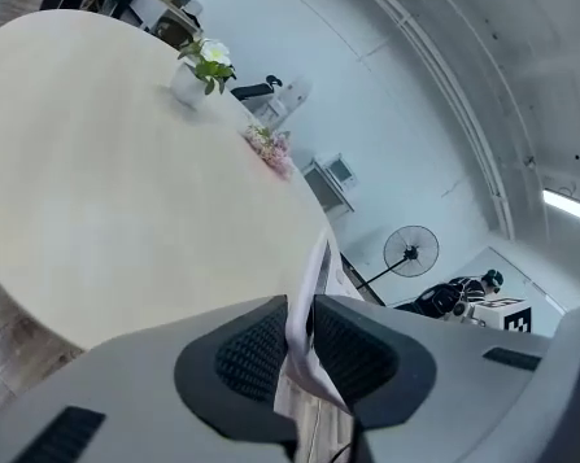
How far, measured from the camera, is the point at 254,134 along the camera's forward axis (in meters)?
0.548

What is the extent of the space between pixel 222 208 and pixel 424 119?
3.404m

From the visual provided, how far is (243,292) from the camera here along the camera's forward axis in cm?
23.4

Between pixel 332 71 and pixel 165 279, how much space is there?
3150mm

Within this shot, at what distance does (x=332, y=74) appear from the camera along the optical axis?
7.266 feet

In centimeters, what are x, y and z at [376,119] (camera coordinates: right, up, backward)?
(129.2, 162.7, -244.8)

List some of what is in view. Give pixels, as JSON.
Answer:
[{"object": "calculator", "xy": [308, 313]}]

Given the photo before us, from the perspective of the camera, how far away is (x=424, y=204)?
294.4 cm

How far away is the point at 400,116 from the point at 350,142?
34.51 inches

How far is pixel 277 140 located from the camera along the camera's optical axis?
56.2cm

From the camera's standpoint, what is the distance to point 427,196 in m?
2.880

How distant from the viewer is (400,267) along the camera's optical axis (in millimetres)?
2847

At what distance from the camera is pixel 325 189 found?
9.783 feet

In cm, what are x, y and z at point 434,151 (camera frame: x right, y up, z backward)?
(232.0, 123.1, -252.8)

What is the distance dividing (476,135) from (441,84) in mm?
904

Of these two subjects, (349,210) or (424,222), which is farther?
(424,222)

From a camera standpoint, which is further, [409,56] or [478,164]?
[478,164]

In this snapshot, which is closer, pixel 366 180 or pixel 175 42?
pixel 175 42
